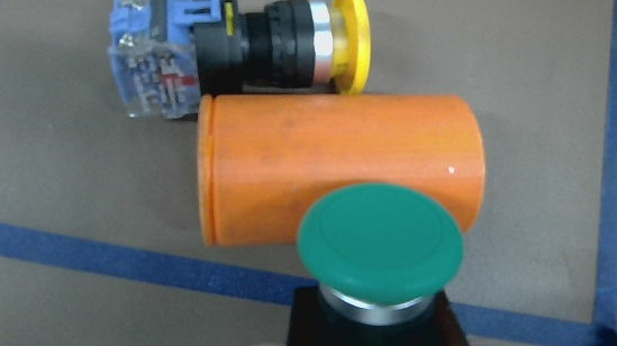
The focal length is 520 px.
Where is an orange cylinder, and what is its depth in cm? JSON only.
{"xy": [274, 152], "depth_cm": 14.4}
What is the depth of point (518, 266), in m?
0.192
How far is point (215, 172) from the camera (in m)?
0.140
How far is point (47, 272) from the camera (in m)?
0.168
